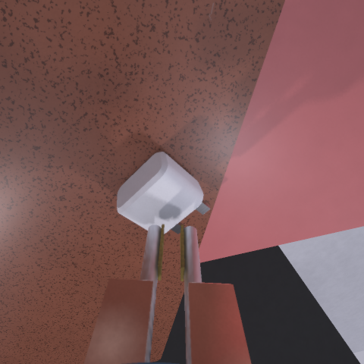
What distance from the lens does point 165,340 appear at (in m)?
0.27

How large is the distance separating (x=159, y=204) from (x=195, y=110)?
0.180 feet

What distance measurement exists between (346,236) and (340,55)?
2.12 m

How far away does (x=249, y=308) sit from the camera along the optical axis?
42.5 centimetres

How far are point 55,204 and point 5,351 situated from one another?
0.670ft

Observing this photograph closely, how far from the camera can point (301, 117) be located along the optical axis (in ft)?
0.46

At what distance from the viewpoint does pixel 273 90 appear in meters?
0.13

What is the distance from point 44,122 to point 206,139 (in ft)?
0.29

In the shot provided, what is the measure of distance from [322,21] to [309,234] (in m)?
0.16

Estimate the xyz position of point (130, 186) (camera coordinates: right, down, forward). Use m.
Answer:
(-0.029, 0.003, 0.128)

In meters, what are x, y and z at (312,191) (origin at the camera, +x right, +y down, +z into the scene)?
(0.097, 0.007, 0.178)

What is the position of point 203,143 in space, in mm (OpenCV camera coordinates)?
(12, -23, 137)

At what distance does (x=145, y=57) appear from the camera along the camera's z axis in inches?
4.17

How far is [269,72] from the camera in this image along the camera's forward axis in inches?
4.82

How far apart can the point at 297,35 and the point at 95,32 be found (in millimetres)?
95

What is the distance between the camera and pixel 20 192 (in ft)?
0.43

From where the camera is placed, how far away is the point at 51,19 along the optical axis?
91 mm

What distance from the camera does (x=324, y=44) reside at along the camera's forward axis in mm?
120
